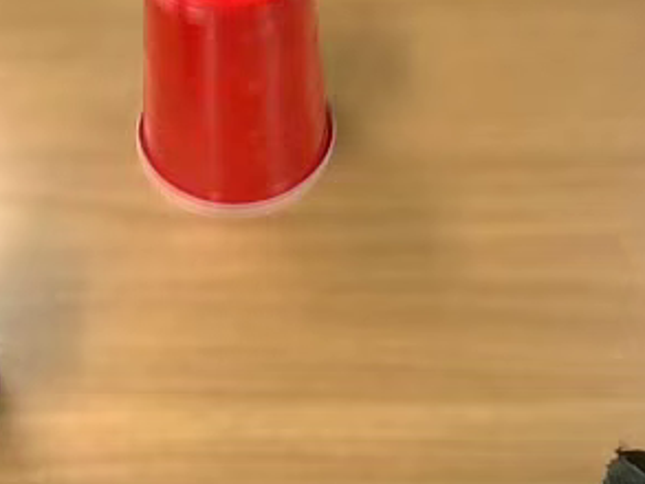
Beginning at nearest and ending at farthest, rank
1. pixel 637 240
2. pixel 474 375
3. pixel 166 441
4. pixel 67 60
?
pixel 166 441, pixel 474 375, pixel 637 240, pixel 67 60

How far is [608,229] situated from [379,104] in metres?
0.119

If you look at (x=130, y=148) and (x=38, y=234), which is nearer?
(x=38, y=234)

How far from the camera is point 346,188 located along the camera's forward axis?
1.330 ft

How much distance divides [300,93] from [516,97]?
5.10 inches

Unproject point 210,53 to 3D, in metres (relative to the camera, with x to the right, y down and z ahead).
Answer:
(-0.043, -0.072, 0.320)

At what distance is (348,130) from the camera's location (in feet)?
1.382

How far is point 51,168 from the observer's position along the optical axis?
400 millimetres

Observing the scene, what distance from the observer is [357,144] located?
0.418m

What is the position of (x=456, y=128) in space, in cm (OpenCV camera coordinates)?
(6.3, -5.5, 42.6)

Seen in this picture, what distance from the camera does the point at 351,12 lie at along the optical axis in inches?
18.08

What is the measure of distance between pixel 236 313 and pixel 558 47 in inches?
8.64

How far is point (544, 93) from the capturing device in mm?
439

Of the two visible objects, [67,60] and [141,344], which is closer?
[141,344]

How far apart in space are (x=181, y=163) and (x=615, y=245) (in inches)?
7.64

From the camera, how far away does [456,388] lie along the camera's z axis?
0.362m

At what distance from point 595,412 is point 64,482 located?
21.0 cm

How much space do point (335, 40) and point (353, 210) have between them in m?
0.104

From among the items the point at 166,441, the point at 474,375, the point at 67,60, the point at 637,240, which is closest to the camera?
the point at 166,441

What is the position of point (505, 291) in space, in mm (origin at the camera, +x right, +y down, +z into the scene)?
(76, 20, 385)

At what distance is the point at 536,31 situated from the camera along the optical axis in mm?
458

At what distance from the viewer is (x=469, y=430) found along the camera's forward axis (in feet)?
1.161

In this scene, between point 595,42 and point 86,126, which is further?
point 595,42
